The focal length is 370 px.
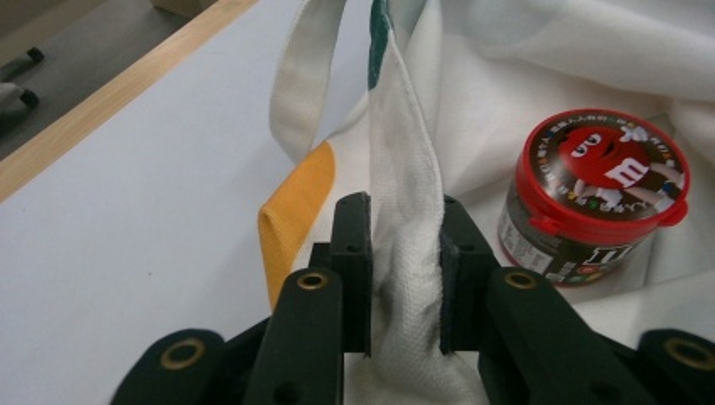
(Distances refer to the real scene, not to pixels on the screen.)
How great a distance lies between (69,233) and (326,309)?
30.4 centimetres

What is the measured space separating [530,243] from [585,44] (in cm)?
10.7

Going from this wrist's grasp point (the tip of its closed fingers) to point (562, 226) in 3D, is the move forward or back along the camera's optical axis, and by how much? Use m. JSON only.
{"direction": "forward", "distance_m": 0.040}

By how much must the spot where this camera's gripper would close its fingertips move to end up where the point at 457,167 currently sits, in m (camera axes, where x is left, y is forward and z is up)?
(-0.050, 0.106, 0.027)

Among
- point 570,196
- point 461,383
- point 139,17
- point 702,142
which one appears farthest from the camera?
point 139,17

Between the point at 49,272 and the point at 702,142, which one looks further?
the point at 49,272

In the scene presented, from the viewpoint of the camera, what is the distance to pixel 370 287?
0.082m

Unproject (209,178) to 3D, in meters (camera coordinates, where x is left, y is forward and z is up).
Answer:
(0.115, 0.286, 0.018)

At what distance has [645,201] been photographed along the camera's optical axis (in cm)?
14.2

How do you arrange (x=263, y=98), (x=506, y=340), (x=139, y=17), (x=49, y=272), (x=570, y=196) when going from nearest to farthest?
(x=506, y=340) → (x=570, y=196) → (x=49, y=272) → (x=263, y=98) → (x=139, y=17)

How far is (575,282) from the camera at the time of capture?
0.621 ft

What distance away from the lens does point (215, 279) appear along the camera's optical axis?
238mm

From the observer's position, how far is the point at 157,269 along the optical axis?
249 mm

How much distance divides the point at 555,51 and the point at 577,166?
0.259ft

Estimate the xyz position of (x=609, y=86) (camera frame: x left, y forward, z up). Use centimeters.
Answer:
(-13.8, 19.7, 6.2)

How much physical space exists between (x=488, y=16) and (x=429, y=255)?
17.9cm

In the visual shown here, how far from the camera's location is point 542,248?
0.570ft

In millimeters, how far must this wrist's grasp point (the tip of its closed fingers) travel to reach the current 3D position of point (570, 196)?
86

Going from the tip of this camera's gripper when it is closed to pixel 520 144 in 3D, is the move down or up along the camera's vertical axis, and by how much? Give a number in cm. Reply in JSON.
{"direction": "up", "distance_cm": 4.1}

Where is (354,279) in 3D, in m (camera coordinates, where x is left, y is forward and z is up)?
(0.000, 0.080, -0.017)

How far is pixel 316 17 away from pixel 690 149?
0.684 ft

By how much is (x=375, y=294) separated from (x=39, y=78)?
6.686ft

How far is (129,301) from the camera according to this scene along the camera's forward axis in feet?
0.784

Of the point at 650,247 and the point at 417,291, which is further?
the point at 650,247

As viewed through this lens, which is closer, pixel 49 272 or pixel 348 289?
pixel 348 289

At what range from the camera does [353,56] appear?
33.8cm

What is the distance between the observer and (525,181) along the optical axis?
162 millimetres
